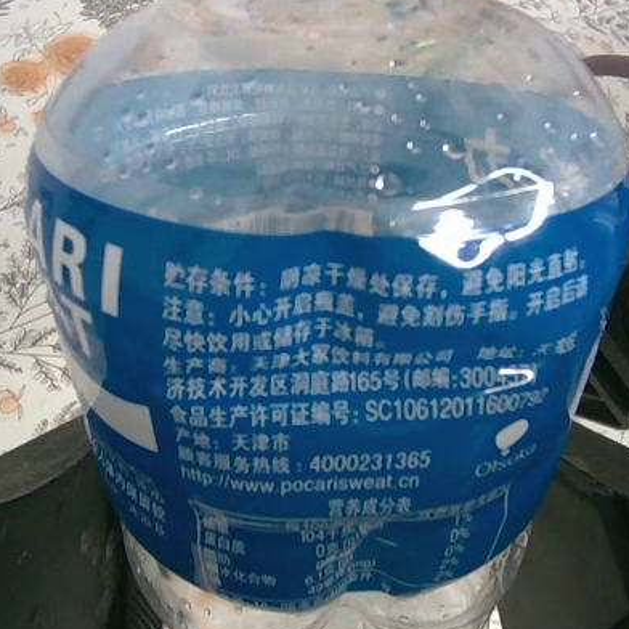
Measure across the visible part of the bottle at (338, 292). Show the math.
Physical span ≈ 5.7 cm
Opposite edges: (50, 292), (612, 292)
Apparent span = 612 - 50 = 562 px
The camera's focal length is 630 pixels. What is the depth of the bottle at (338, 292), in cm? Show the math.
Distance from the camera = focal length * physical span / apparent span = 630 * 5.7 / 562 = 6.4 cm
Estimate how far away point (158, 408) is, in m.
0.061
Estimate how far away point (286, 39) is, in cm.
6.6
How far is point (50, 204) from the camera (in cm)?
6.1
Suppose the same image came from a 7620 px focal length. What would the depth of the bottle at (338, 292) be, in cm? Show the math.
Distance from the camera = focal length * physical span / apparent span = 7620 * 5.7 / 562 = 77.3 cm
